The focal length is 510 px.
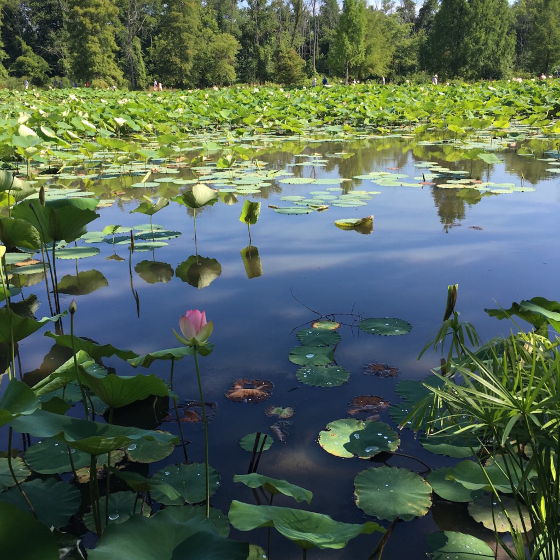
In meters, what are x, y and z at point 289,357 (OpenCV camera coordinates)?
(0.03, 0.25, 1.67)

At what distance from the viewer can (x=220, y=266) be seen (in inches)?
103

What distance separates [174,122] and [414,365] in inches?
355

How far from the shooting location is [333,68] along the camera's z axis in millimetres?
29594

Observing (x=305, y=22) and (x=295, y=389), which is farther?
(x=305, y=22)

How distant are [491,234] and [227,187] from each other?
2154 millimetres

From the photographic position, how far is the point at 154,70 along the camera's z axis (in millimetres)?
34812

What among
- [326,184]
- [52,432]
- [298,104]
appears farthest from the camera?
[298,104]

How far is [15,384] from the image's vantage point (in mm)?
834

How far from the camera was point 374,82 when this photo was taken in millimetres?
23359

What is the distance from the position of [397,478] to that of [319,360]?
55cm

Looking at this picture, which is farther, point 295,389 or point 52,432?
point 295,389

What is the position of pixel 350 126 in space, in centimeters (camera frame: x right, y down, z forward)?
(126, -274, 912)

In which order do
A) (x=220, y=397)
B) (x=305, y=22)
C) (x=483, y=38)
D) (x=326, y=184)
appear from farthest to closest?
(x=305, y=22) → (x=483, y=38) → (x=326, y=184) → (x=220, y=397)

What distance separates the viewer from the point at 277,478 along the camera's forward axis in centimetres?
116

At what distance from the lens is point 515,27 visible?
45.4 meters

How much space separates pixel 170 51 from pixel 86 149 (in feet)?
93.0

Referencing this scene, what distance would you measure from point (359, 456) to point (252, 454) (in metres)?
0.29

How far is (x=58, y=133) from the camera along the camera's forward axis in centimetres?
795

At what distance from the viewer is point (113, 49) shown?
28.6 meters

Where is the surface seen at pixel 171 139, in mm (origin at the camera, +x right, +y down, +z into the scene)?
(-1122, -1456, 5270)

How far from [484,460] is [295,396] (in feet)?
1.72
